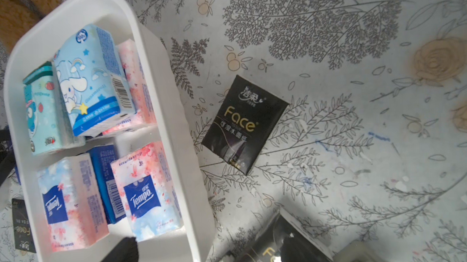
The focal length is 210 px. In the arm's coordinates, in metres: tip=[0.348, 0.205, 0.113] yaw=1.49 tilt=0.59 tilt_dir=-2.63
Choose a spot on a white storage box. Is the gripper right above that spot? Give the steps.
White storage box: pixel (95, 10)
Spot straight below the gripper: (249, 192)
Error right in the picture: about -0.115 m
Error up in the picture: about 0.144 m
Picture right, in the arm's axes = (cos(yaw), sin(yaw)) = (cos(1.49), sin(1.49)) = (0.081, 0.997)
Picture up, in the arm's axes = (-sin(yaw), cos(yaw)) = (-0.997, 0.081)
Move = error right * picture right + error up * picture up = -0.115 * (0.081, 0.997) + 0.144 * (-0.997, 0.081) = (-0.153, -0.103) m
Goal = tip + move = (0.348, 0.205) + (-0.153, -0.103) = (0.195, 0.102) m
Length of the move = sqrt((-0.153)^2 + (-0.103)^2) = 0.184 m
Lined up (within 0.02 m)? 0.184 >= 0.02, so no
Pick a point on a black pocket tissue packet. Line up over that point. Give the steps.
Black pocket tissue packet: pixel (23, 237)
Spot straight below the gripper: (249, 192)
Error right in the picture: about -0.283 m
Error up in the picture: about -0.075 m
Picture right, in the arm's axes = (cos(yaw), sin(yaw)) = (cos(1.49), sin(1.49)) = (0.081, 0.997)
Picture up, in the arm's axes = (-sin(yaw), cos(yaw)) = (-0.997, 0.081)
Move = error right * picture right + error up * picture up = -0.283 * (0.081, 0.997) + (-0.075) * (-0.997, 0.081) = (0.052, -0.288) m
Goal = tip + move = (0.348, 0.205) + (0.052, -0.288) = (0.400, -0.083) m
Length of the move = sqrt(0.052^2 + (-0.288)^2) = 0.293 m
Lined up before moving (within 0.02 m)? 0.293 >= 0.02, so no
